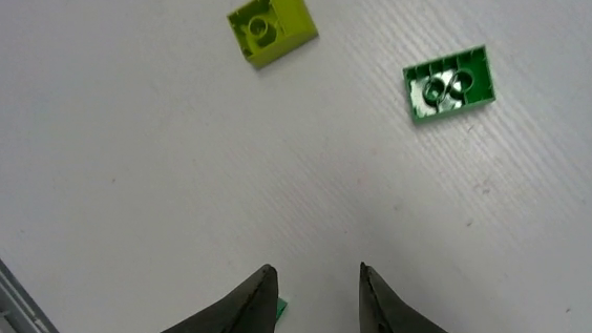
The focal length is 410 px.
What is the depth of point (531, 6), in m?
0.242
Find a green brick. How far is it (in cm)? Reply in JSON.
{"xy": [275, 23], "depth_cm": 26.0}
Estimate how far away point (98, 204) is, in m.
0.324
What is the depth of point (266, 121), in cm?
28.6
